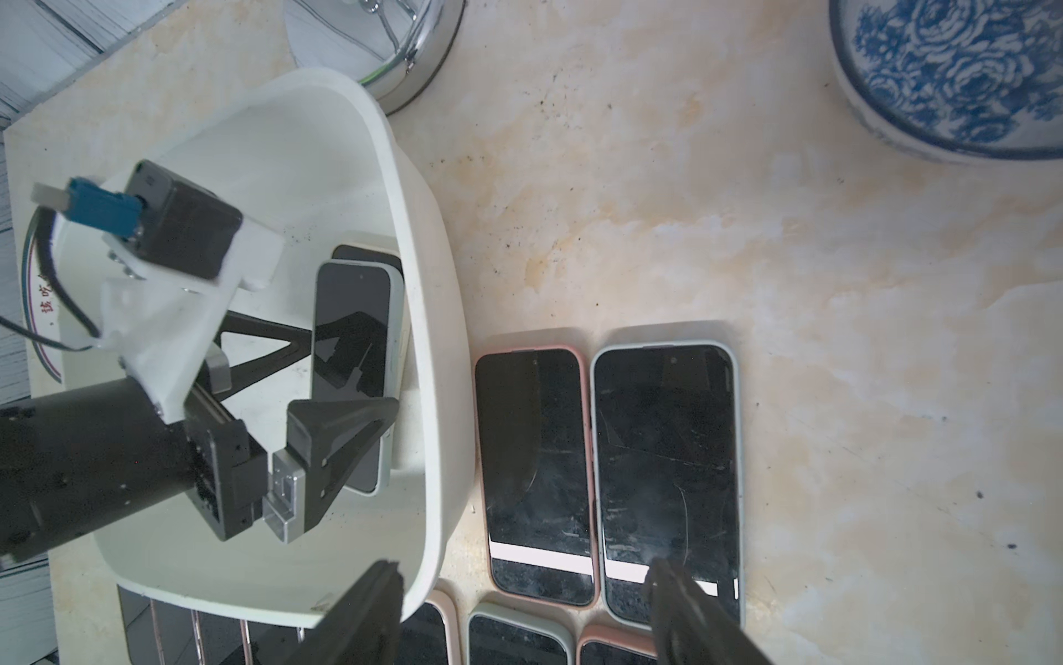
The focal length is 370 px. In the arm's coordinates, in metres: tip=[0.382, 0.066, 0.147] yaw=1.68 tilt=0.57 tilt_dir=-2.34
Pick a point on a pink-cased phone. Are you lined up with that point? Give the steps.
Pink-cased phone: pixel (548, 347)
Where the gripper would land: (612, 438)
Gap right in the picture ≈ -0.037 m
Gap up in the picture ≈ 0.047 m
Picture right, in the arm's axes = (cos(yaw), sin(yaw)) = (cos(1.68), sin(1.68)) = (-0.109, 0.994)
Picture up, in the arm's axes = (-sin(yaw), cos(yaw)) = (-0.994, -0.109)
Move = gap right × picture right + gap up × picture up = -0.037 × (-0.109, 0.994) + 0.047 × (-0.994, -0.109) = (-0.043, -0.042) m
Target = tip + move = (0.382, 0.066) + (-0.043, -0.042) = (0.339, 0.024) m
Distance to move = √((-0.043)² + (-0.042)²) = 0.060 m
Lined up (within 0.02 m)? 0.060 ≥ 0.02, so no
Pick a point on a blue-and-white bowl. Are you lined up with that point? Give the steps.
Blue-and-white bowl: pixel (950, 70)
Where the gripper would land: (612, 438)
Gap right in the picture ≈ 0.134 m
Gap up in the picture ≈ 0.155 m
Picture right, in the arm's axes = (cos(yaw), sin(yaw)) = (cos(1.68), sin(1.68)) = (-0.109, 0.994)
Picture up, in the arm's axes = (-sin(yaw), cos(yaw)) = (-0.994, -0.109)
Move = gap right × picture right + gap up × picture up = 0.134 × (-0.109, 0.994) + 0.155 × (-0.994, -0.109) = (-0.169, 0.116) m
Target = tip + move = (0.382, 0.066) + (-0.169, 0.116) = (0.213, 0.182) m
Distance to move = √((-0.169)² + 0.116²) = 0.205 m
Lined up (within 0.02 m)? 0.205 ≥ 0.02, so no
